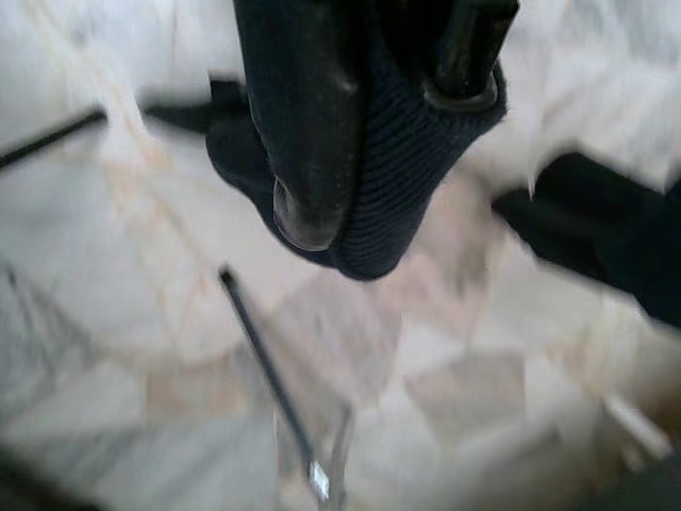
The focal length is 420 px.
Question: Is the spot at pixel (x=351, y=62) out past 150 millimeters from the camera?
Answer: No

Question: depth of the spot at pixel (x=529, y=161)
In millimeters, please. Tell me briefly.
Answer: 799 millimeters or so.

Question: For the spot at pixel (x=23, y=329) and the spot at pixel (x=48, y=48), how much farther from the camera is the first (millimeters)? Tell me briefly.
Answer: Around 180 millimeters deeper.

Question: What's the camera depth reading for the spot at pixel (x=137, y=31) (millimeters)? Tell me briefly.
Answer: I'd estimate 608 millimeters.

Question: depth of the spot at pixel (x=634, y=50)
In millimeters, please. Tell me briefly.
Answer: 756 millimeters or so.

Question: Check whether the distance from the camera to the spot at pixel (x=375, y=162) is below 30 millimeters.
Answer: No

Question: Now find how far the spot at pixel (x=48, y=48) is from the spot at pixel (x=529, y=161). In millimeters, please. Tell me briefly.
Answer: Roughly 804 millimeters.

